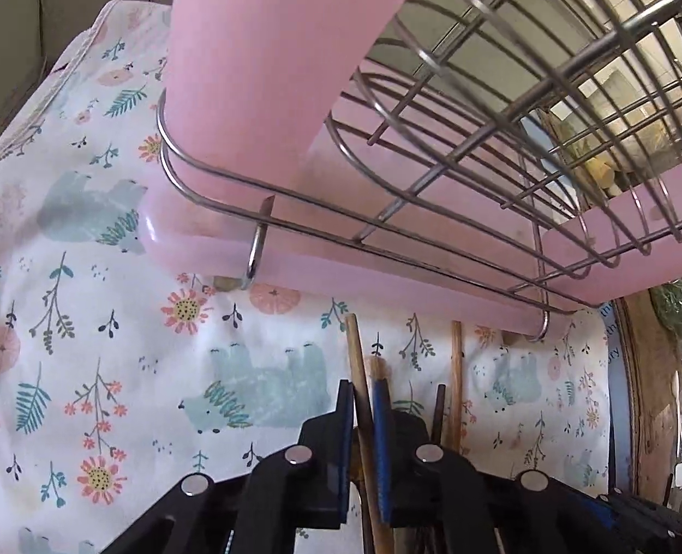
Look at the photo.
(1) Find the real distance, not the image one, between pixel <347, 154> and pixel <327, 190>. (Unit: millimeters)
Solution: 35
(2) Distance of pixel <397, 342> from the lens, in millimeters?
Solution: 167
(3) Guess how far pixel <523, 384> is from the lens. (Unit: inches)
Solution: 7.8
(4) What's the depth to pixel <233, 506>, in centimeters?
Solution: 6.4
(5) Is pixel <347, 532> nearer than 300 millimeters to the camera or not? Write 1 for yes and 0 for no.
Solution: 1
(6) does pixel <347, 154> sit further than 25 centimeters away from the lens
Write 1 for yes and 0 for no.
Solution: 0
